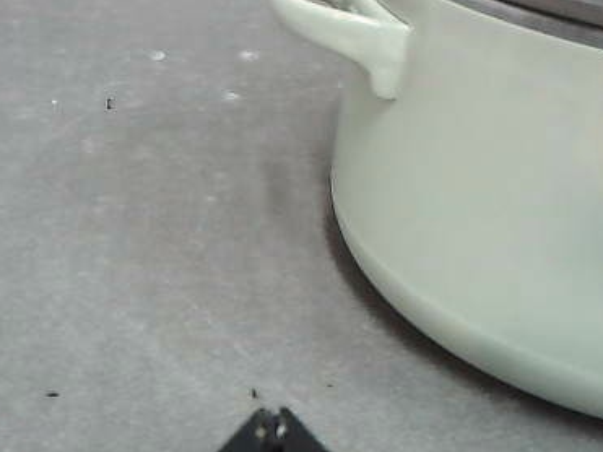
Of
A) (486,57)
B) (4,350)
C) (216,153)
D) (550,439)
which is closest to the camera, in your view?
(486,57)

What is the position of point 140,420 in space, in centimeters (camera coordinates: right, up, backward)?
(-5.7, -6.9, -25.4)

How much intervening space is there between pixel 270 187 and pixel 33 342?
0.154m

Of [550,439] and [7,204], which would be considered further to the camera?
[7,204]

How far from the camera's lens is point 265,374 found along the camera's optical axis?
0.277 metres

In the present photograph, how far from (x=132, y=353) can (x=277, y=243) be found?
96mm

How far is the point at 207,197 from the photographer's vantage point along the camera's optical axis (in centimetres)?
38.0

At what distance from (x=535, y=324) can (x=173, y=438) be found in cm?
12.6

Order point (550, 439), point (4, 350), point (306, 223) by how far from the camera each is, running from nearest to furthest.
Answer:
1. point (550, 439)
2. point (4, 350)
3. point (306, 223)

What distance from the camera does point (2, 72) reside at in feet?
1.631

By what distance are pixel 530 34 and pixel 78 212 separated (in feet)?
0.776

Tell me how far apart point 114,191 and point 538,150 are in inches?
9.25

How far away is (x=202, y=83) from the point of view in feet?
1.634

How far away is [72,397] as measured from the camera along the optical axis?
0.261m

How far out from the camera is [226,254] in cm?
34.0

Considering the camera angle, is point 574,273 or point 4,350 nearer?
point 574,273

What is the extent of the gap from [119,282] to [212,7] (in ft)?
1.214

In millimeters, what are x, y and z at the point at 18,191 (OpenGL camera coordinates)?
(-144, 18, -375)

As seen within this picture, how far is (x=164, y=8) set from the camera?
618 mm

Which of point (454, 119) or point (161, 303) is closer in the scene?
point (454, 119)

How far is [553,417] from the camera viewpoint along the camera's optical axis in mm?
268

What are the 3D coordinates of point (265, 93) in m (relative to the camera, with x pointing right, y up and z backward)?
(-0.024, 0.086, -0.490)

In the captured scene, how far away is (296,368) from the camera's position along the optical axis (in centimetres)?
28.1
